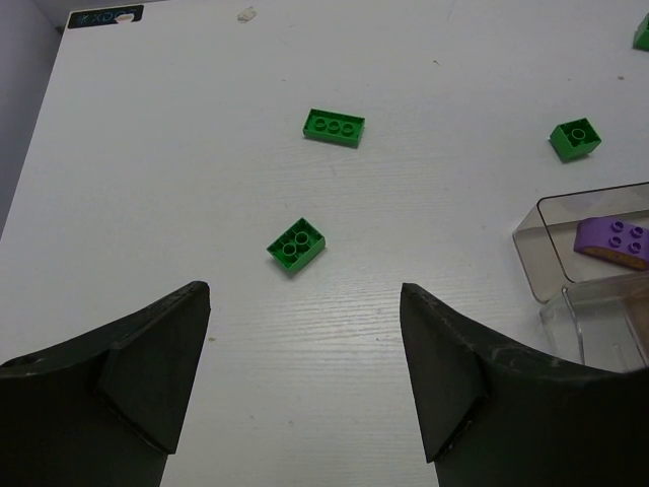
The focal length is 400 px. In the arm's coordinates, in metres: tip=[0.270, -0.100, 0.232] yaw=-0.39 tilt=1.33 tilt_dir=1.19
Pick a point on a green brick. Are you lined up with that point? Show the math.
Green brick: at (300, 242)
Spot straight below the gripper: (325, 375)
Offset right in the picture ≈ -0.023 m
Offset up in the picture ≈ 0.124 m
Picture right, in the arm's axes = (cos(yaw), sin(yaw)) = (cos(-0.39), sin(-0.39)) = (0.925, -0.380)
Picture up, in the arm's axes = (-sin(yaw), cos(yaw)) = (0.380, 0.925)
Move = offset right · picture right + offset up · picture up = -0.023 · (0.925, -0.380) + 0.124 · (0.380, 0.925) = (0.026, 0.123) m
Target = tip + move = (0.270, -0.100) + (0.026, 0.123) = (0.296, 0.023) m
Length of the move = √(0.026² + 0.123²) = 0.126 m
Lined up (within 0.02 m)? 0.126 ≥ 0.02, so no
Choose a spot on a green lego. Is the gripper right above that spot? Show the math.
Green lego: at (575, 139)
Spot straight below the gripper: (325, 375)
Offset right in the picture ≈ 0.256 m
Offset up in the picture ≈ 0.220 m
Picture right, in the arm's axes = (cos(yaw), sin(yaw)) = (cos(-0.39), sin(-0.39)) = (0.925, -0.380)
Picture up, in the arm's axes = (-sin(yaw), cos(yaw)) = (0.380, 0.925)
Move = offset right · picture right + offset up · picture up = 0.256 · (0.925, -0.380) + 0.220 · (0.380, 0.925) = (0.320, 0.106) m
Target = tip + move = (0.270, -0.100) + (0.320, 0.106) = (0.590, 0.006) m
Length of the move = √(0.320² + 0.106²) = 0.337 m
Lined up (within 0.02 m)? 0.337 ≥ 0.02, so no
